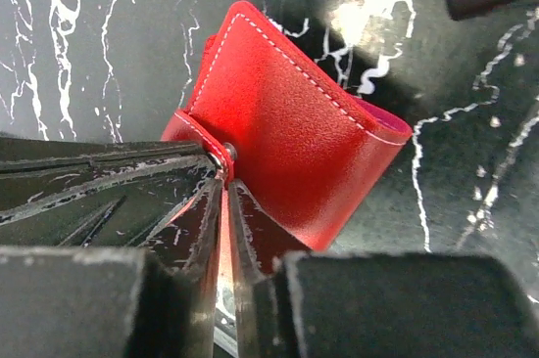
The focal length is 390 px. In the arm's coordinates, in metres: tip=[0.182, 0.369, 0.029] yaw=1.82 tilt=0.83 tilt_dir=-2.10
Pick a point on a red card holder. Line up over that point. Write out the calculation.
Red card holder: pixel (314, 146)
Where the gripper would land: (250, 176)
Gap right in the picture ≈ 0.038 m
Gap up in the picture ≈ 0.027 m
Picture right, in the arm's axes = (cos(yaw), sin(yaw)) = (cos(1.82), sin(1.82)) = (-0.247, 0.969)
Picture up, in the arm's axes = (-sin(yaw), cos(yaw)) = (-0.969, -0.247)
Move = gap right × picture right + gap up × picture up = 0.038 × (-0.247, 0.969) + 0.027 × (-0.969, -0.247) = (-0.036, 0.030) m
Goal = tip + move = (0.182, 0.369) + (-0.036, 0.030) = (0.146, 0.399) m
Distance to move = √((-0.036)² + 0.030²) = 0.047 m
Lined up before the move (within 0.02 m)? 0.047 ≥ 0.02, so no
